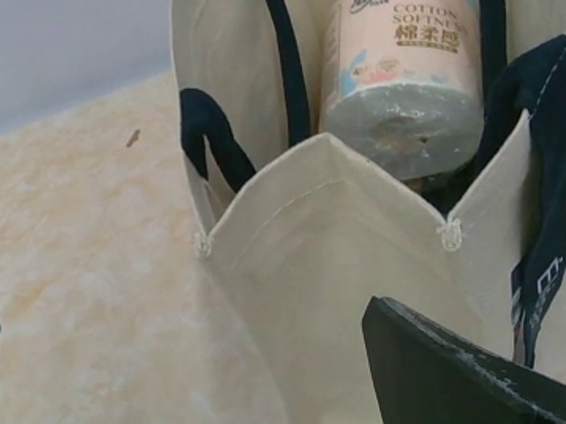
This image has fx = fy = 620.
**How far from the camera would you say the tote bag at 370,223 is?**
266 millimetres

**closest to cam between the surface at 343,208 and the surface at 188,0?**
the surface at 343,208

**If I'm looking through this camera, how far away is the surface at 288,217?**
266 millimetres

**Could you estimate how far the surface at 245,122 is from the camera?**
396 millimetres

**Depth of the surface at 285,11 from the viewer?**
412 millimetres

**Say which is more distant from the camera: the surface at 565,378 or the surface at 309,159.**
the surface at 565,378

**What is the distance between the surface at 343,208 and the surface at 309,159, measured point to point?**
30 millimetres

